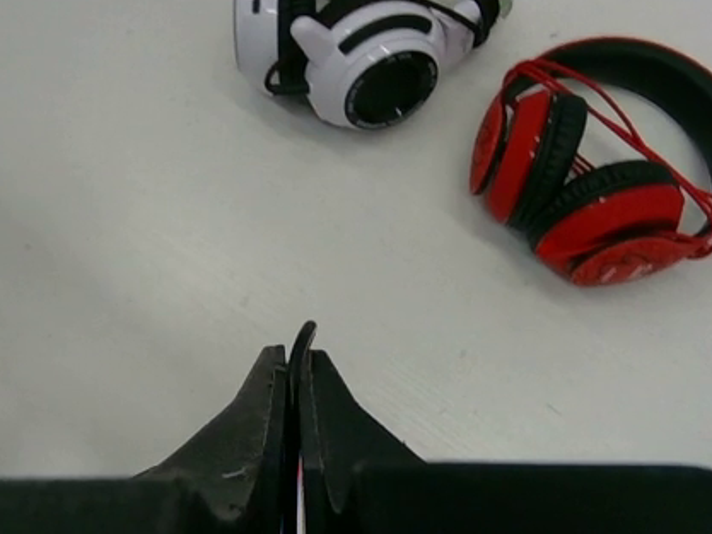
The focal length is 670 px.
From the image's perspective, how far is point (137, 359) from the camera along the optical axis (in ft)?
1.38

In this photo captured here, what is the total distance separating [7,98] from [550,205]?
0.40 meters

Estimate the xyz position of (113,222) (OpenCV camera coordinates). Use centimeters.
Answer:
(-16.8, -3.1, 45.3)

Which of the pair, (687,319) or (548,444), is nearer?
(548,444)

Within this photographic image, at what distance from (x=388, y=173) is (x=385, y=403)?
0.16m

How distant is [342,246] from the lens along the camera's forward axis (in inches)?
17.71

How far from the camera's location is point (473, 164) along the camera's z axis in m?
0.42

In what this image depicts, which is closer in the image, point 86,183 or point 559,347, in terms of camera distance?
point 559,347

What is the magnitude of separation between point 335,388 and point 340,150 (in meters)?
0.37

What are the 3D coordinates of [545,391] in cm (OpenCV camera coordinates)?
(11.4, 7.6, 42.1)

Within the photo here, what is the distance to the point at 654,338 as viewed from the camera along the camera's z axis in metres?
0.43

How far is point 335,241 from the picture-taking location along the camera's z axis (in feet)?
1.48

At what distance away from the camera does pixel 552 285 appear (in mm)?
443

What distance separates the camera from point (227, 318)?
0.43 metres

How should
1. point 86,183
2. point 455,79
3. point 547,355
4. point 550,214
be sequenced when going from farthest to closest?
point 455,79
point 86,183
point 547,355
point 550,214

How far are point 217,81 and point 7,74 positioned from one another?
0.17 m

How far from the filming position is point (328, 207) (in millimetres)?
460

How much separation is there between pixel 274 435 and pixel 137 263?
0.38 m

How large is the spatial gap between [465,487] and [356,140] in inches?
17.87

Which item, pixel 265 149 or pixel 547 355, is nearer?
pixel 547 355

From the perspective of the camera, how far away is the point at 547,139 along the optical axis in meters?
0.38

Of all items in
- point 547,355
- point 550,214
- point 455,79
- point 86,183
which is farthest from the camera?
point 455,79

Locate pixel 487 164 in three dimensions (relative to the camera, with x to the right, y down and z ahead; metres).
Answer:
(0.076, -0.060, 0.401)
